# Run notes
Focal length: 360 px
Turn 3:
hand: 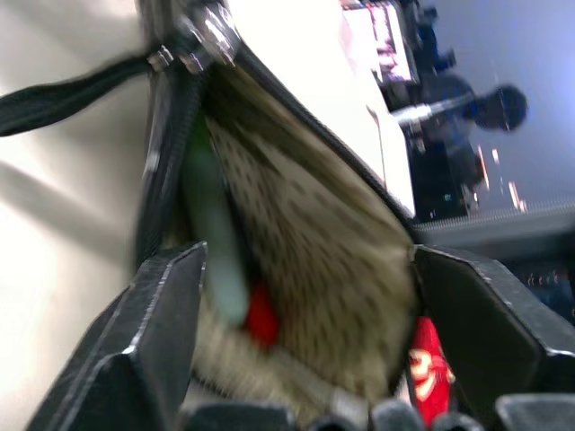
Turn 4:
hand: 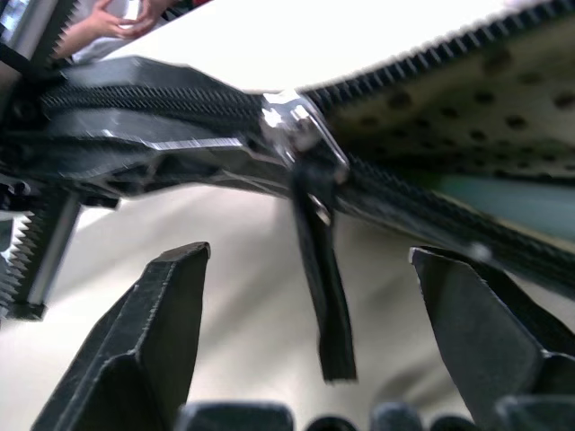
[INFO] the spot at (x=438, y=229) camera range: 79 mm.
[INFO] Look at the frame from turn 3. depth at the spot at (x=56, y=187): 151 mm.
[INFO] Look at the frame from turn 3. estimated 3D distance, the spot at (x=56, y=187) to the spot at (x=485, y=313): 163 mm.
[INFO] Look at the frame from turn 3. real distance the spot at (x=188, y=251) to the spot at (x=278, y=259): 131 mm.
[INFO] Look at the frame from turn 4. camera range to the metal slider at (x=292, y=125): 74 mm.
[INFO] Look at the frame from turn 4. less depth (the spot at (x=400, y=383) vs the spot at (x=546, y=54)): The spot at (x=546, y=54).
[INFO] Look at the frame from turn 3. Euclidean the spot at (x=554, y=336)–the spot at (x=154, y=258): 80 mm.
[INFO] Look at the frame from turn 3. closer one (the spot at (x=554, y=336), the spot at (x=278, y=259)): The spot at (x=554, y=336).
